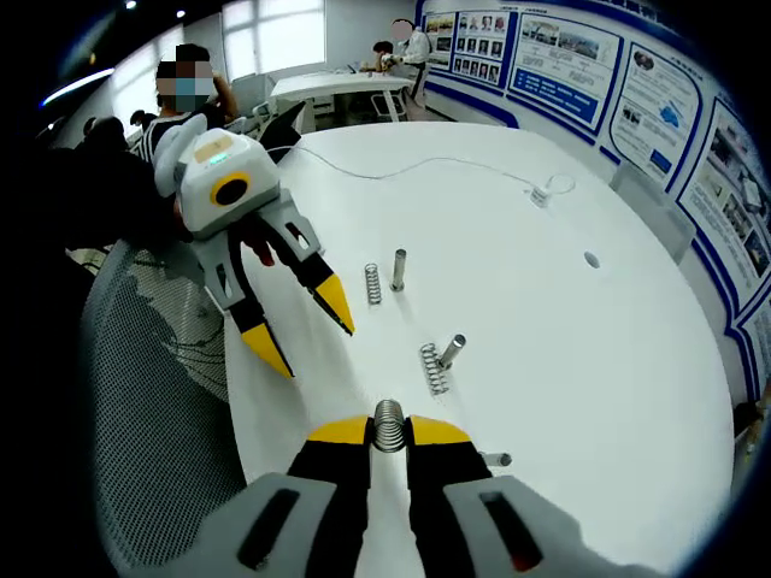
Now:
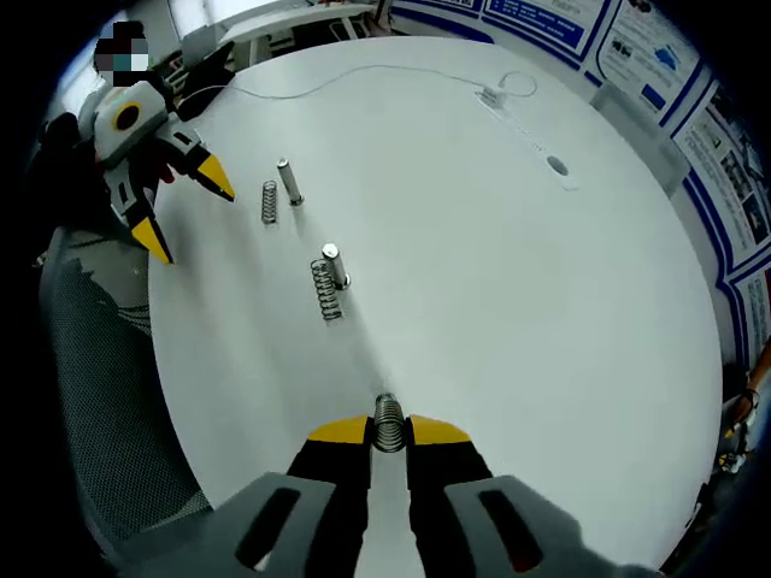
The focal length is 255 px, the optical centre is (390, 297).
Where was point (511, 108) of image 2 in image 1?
[554, 206]
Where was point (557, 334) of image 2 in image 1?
[597, 400]
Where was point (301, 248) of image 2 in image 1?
[407, 331]
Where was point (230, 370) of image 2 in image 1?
hidden
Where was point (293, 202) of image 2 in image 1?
[394, 288]
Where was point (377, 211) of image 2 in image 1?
[467, 304]
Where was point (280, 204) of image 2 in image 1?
[382, 286]
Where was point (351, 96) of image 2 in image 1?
[425, 188]
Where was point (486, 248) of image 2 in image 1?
[547, 337]
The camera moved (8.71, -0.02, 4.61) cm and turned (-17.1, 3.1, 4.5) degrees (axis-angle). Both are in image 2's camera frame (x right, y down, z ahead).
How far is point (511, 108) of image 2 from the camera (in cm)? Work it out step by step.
In image 1: (554, 206)
Lens distortion: too large to triangulate
Estimated depth ≈ 34.2 cm
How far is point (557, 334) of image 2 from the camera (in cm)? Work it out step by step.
In image 1: (597, 400)
Lens distortion: too large to triangulate
Estimated depth ≈ 21.5 cm
